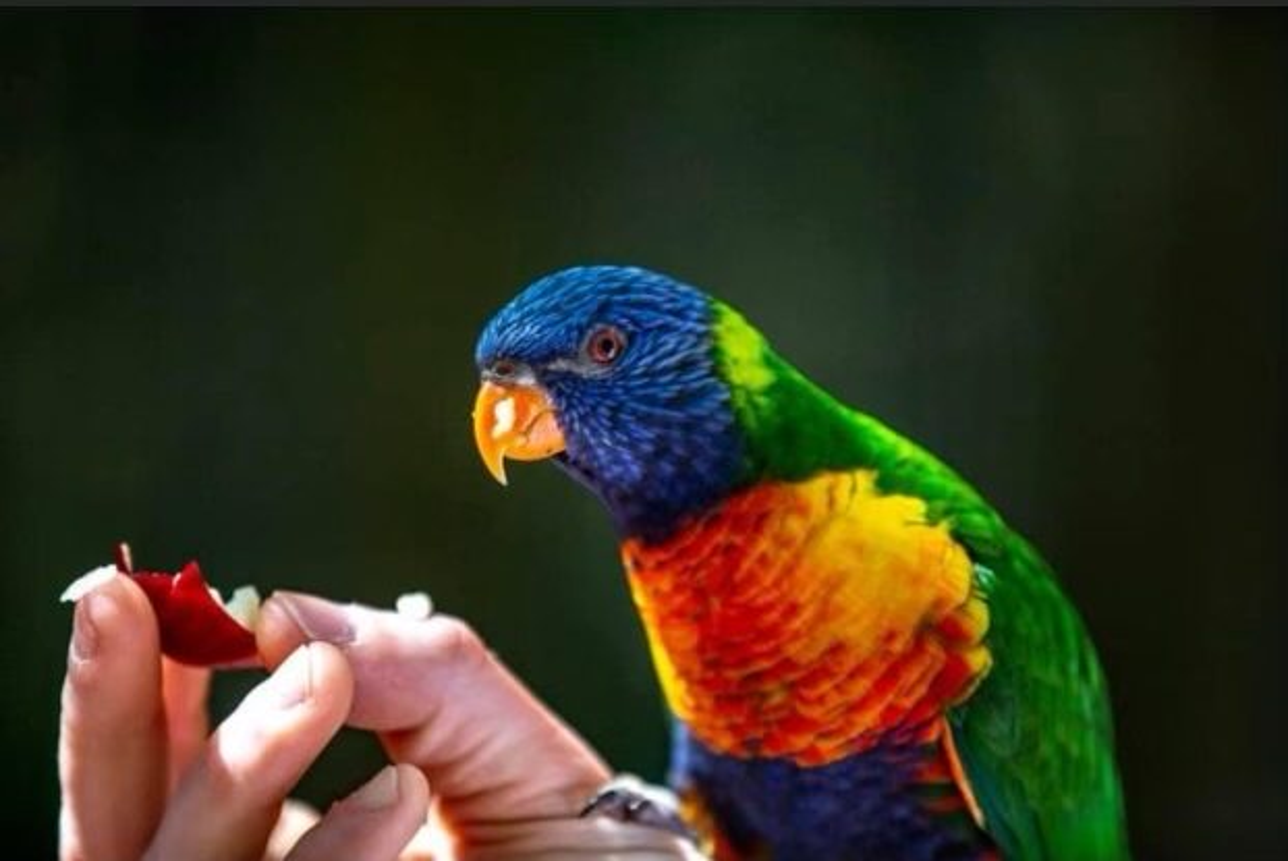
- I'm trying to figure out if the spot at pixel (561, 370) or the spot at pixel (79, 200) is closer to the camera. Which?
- Pretty sure it's the spot at pixel (561, 370).
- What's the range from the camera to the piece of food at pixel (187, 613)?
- The depth is 37.5 centimeters.
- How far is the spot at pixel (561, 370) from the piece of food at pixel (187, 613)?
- My estimate is 8.4 centimeters.
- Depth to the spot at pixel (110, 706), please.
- Close to 37.7 centimeters.
